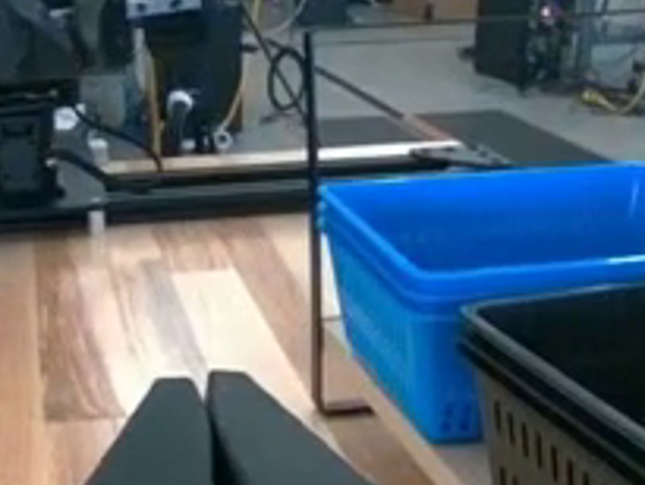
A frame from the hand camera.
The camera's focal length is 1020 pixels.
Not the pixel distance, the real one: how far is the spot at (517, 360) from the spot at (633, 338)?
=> 6.5 cm.
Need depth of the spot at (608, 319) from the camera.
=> 36.1 cm.
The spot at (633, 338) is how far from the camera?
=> 36.7 cm.
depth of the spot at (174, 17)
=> 59.2 cm.
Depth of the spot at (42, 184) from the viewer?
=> 74.6 cm.
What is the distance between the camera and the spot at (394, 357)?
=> 41.9 cm.
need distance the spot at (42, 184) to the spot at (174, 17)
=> 21.6 cm.
